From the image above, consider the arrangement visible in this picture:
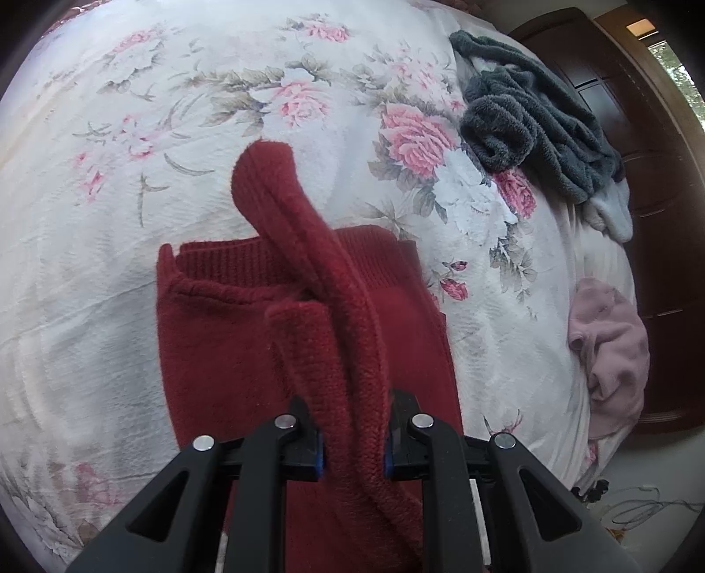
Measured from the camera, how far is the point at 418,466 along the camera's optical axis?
0.212 ft

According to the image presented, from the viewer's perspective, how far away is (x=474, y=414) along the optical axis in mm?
294

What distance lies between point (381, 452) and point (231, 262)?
139mm

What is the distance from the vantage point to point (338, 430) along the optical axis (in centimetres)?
8.0

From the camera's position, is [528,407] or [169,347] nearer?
[169,347]

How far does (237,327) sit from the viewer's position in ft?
0.509

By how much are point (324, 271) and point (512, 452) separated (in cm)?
8.2

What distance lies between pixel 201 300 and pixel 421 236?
0.233m

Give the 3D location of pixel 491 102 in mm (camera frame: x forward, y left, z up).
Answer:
(310, -220, 313)

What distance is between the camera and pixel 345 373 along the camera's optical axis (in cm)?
8.7

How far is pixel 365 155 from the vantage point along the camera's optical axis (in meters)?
0.290

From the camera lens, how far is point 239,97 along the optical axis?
9.86 inches

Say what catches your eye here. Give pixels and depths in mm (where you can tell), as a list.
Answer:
- dark wooden headboard (661, 220)
- dark grey fleece garment (528, 123): 325 mm
- dark red knitted sweater (220, 344): 152 mm
- floral bed sheet (131, 132)
- pale pink garment (612, 347)

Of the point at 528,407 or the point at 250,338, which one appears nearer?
the point at 250,338

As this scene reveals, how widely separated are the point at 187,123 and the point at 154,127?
4.4cm

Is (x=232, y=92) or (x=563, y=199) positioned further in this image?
(x=563, y=199)

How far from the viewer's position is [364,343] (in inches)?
3.44

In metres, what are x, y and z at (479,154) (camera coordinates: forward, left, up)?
(0.354, -0.197, 0.226)
